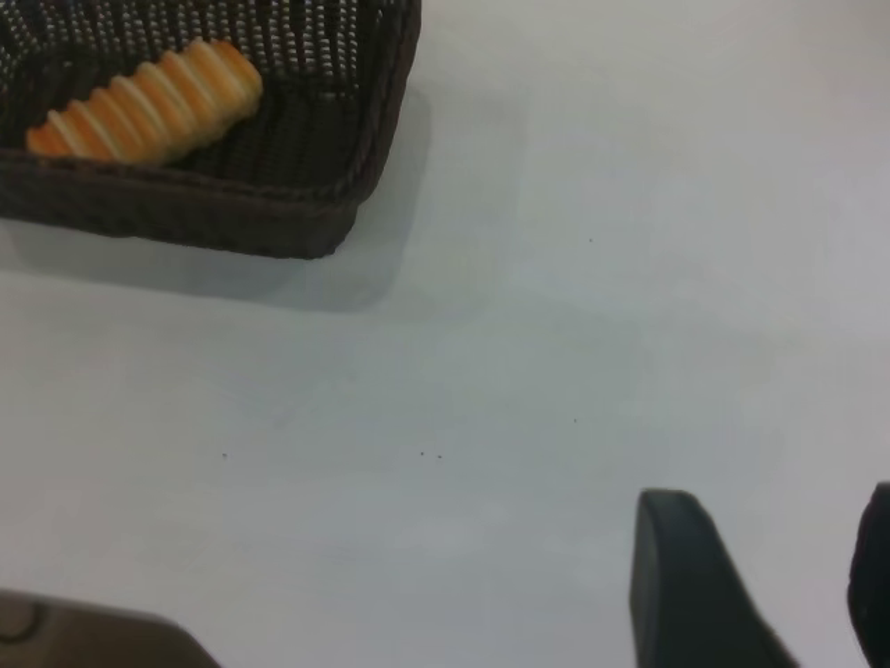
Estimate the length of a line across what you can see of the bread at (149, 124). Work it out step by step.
Physical span ≈ 5.7 cm
Edge pixels: (127, 77), (166, 160)
Span in pixels = √((166 - 127)² + (160 - 77)²) = 92 px
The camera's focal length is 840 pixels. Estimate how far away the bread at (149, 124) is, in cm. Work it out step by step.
Distance from the camera = focal length · physical span / span in pixels = 840 · 5.7 / 92 = 52.0 cm
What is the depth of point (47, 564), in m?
0.432
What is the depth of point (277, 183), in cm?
55.2
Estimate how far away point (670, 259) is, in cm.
53.0
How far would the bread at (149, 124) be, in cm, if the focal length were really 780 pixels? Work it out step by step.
Distance from the camera = focal length · physical span / span in pixels = 780 · 5.7 / 92 = 48.3 cm
